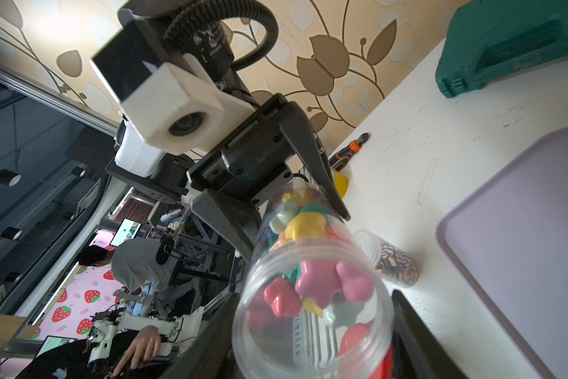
Suppose the picture is rotated 360 degrees. Which side of the gripper would the lid at (373,249) then be on, left or right?
Right.
If one sentence says the lilac tray at (522,237) is not left of centre and another says the lilac tray at (522,237) is not right of centre, which sentence is correct, the second or the first?
The first.
For the longest reach from an image edge to the lid at (373,249), should the arm enter from the left or right edge?
Left.
